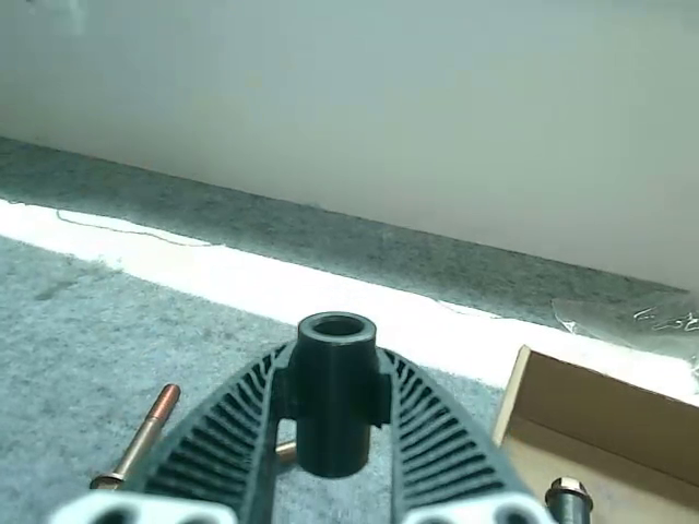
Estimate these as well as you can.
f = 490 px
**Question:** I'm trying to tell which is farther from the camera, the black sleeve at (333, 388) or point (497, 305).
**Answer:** Point (497, 305) is more distant.

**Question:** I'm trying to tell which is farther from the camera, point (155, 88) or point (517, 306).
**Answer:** Point (155, 88) is more distant.

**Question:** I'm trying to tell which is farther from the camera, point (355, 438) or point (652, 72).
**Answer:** Point (652, 72) is more distant.

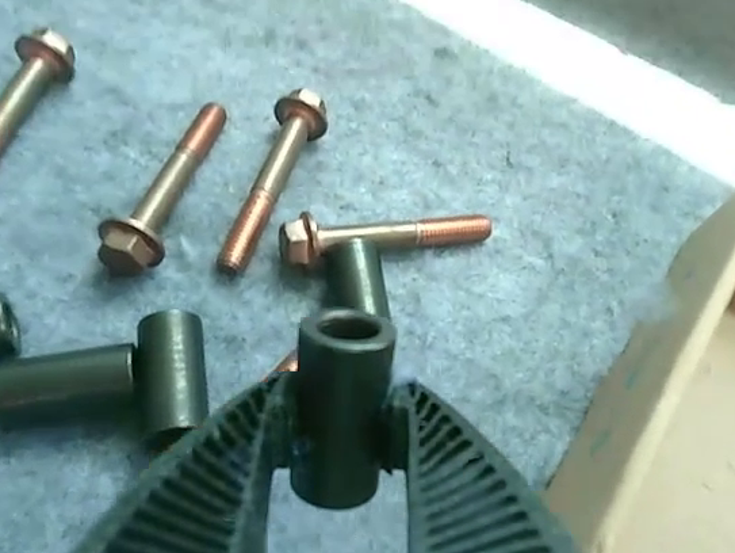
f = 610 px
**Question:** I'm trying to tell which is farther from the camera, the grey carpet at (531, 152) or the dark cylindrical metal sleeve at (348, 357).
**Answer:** The grey carpet is more distant.

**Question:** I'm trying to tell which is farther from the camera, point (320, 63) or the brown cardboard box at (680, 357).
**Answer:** Point (320, 63) is more distant.

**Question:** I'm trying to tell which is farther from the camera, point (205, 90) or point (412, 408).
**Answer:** Point (205, 90) is more distant.

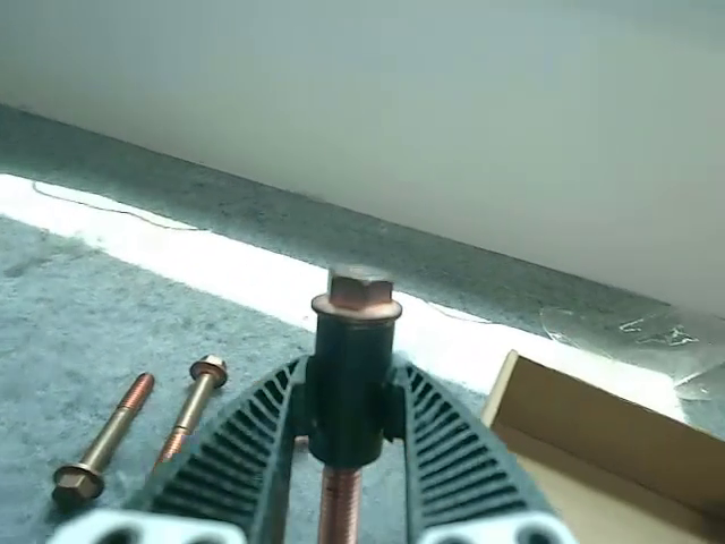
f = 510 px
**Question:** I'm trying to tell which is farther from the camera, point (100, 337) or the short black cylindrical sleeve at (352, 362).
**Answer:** Point (100, 337) is more distant.

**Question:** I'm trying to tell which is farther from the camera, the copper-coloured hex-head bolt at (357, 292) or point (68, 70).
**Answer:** Point (68, 70) is more distant.

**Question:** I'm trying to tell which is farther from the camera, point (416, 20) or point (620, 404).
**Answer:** Point (416, 20) is more distant.

